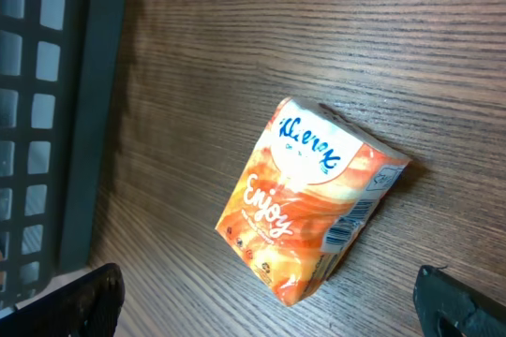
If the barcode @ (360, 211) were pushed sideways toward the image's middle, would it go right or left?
Left.

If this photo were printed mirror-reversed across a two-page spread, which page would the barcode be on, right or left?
Left.

